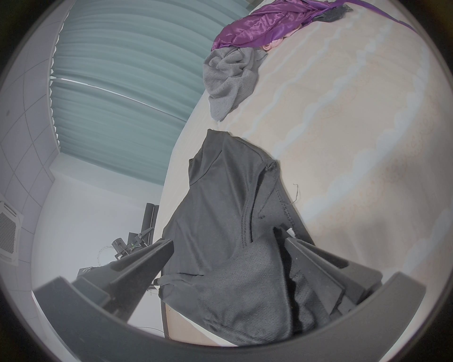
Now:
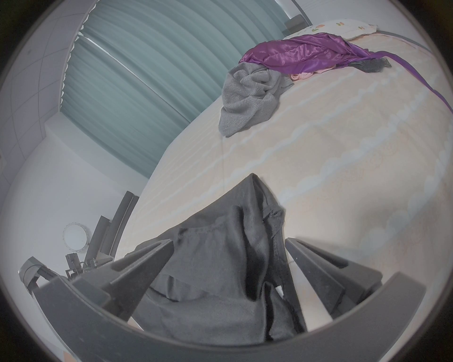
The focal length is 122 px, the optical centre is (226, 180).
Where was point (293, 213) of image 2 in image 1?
[286, 161]
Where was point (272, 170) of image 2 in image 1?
[263, 133]
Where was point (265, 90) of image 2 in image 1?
[242, 67]
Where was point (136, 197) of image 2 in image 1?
[157, 206]
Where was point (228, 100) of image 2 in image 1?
[211, 88]
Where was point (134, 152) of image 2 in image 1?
[143, 165]
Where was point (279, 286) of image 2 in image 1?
[290, 228]
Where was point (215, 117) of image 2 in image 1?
[207, 107]
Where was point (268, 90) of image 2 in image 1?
[245, 67]
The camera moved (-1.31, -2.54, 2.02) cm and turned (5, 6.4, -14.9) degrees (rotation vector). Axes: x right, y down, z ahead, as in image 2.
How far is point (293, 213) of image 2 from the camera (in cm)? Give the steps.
In image 1: (286, 161)
Lens distortion: too large to triangulate
Estimated depth ≈ 10.7 cm
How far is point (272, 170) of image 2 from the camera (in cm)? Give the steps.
In image 1: (263, 133)
Lens distortion: small
With the camera's turn undone = (263, 133) rotated by (-5, -6.4, 14.9) degrees = (257, 155)
Disparity in x = 257 - 272 = -15 px
Pixels from centre = 257 - 226 = 31 px
Depth = (focal length × move right - pixels from centre × move ahead) / disparity = (122 × (-1.31) - 31 × 2.02) / (-15) = (-159.82 - 62.62) / (-15) = -222.44 / (-15) = 14.8 cm
